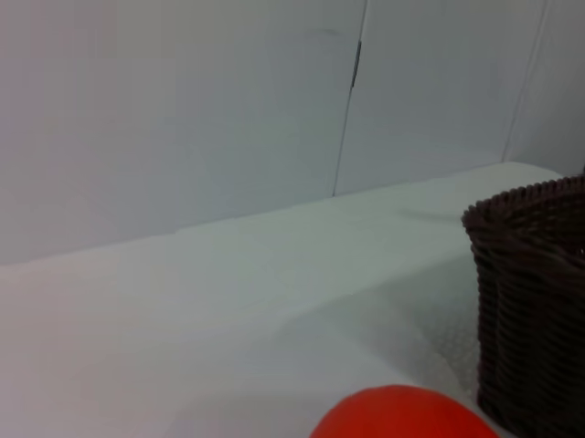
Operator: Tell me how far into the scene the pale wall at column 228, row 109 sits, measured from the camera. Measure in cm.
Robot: The depth is 43.4 cm.
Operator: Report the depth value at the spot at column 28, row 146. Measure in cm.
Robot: 34.4 cm from the camera.
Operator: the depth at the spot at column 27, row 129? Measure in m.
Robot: 0.339 m, roughly.
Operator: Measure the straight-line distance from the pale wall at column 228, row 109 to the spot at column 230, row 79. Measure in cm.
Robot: Straight line: 2.3 cm.
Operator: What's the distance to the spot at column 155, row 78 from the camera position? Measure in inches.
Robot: It's roughly 15.0 in from the lens.
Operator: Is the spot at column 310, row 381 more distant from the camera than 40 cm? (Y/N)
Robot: N
